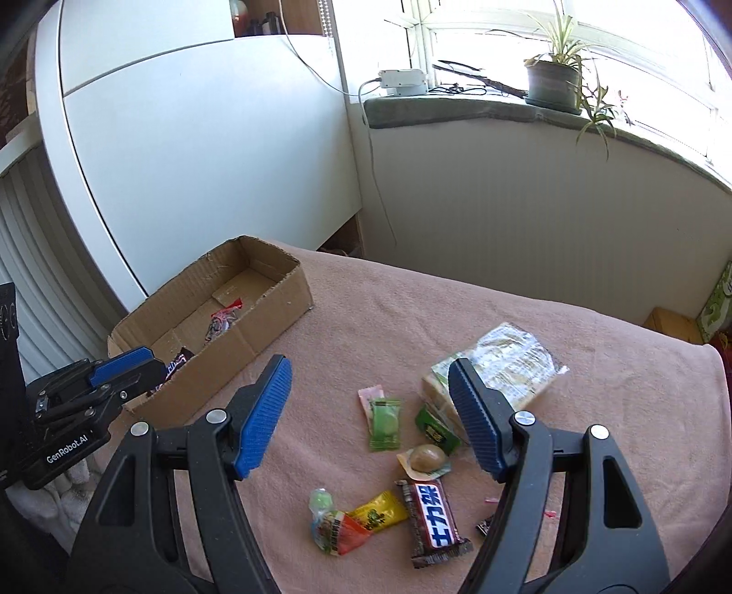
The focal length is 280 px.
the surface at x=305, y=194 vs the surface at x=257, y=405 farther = the surface at x=305, y=194
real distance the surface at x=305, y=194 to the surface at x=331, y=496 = 57.5 centimetres
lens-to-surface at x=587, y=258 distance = 54.0 centimetres
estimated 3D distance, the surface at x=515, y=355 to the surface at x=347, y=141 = 66.8 centimetres
